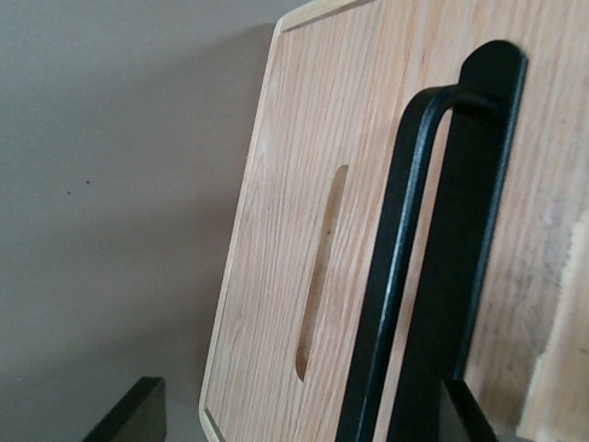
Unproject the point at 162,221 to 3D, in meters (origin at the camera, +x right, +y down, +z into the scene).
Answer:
(-0.102, 0.000, 0.375)

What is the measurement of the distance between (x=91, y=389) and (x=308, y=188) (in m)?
0.235

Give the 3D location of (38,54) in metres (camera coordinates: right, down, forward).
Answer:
(-0.168, -0.109, 0.319)

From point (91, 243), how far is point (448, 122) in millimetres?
280

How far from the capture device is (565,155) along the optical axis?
0.135 metres

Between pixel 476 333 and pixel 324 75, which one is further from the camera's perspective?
pixel 324 75

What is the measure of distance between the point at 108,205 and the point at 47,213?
1.52 inches

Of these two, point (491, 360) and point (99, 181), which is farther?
point (99, 181)

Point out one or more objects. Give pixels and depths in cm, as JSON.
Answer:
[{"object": "rounded black handle", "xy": [439, 291], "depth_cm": 16.6}]

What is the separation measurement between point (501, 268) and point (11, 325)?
1.086 ft

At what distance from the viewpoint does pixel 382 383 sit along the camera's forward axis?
15.7 centimetres

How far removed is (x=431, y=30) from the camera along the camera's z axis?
201 millimetres

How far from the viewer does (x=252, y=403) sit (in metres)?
0.324

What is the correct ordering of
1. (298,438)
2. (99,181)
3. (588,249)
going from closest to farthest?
1. (588,249)
2. (298,438)
3. (99,181)

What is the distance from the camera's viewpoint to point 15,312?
342 millimetres

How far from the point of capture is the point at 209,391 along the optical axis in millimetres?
400

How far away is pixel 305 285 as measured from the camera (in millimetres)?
283

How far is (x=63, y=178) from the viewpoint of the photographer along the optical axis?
0.339 metres
